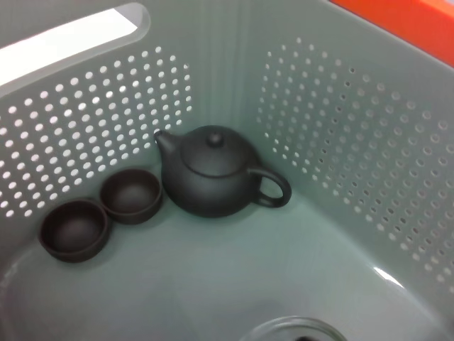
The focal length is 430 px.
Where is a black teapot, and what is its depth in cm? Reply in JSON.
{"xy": [216, 179], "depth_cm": 32.5}
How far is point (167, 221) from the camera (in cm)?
35.1
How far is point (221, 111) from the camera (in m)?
0.360
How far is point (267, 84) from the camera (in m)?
0.320
